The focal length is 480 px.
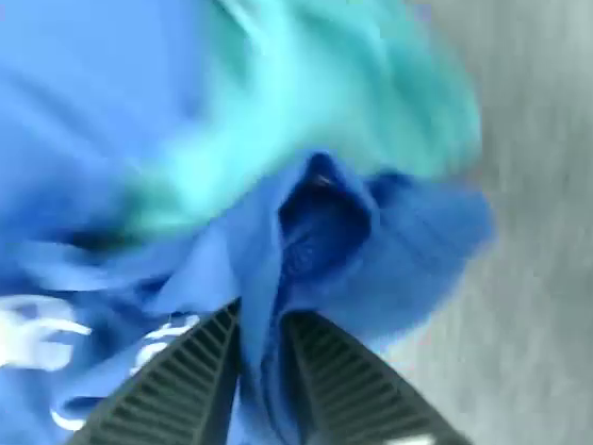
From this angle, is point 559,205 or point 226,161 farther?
point 559,205

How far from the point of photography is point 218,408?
9.8 centimetres

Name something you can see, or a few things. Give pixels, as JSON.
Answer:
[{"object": "teal shirt", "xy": [359, 88]}, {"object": "blue shirt", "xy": [380, 246]}]

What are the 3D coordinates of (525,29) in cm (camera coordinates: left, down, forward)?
(-8.6, -7.3, 18.3)

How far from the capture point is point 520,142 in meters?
0.190

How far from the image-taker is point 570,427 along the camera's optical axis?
0.670 feet

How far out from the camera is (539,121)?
188 mm

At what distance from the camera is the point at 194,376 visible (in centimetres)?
9.8

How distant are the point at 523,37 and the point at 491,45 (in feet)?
0.038

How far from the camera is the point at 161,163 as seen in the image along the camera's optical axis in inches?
6.28

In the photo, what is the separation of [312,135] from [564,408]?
0.157 meters

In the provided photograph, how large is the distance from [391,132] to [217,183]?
65mm

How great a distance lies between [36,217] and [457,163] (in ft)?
0.513

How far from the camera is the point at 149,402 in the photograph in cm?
8.9

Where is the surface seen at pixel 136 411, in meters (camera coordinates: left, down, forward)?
(0.029, 0.034, 0.086)

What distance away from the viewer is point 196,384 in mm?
96

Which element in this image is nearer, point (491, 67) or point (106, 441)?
point (106, 441)

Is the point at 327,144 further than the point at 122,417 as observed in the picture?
Yes
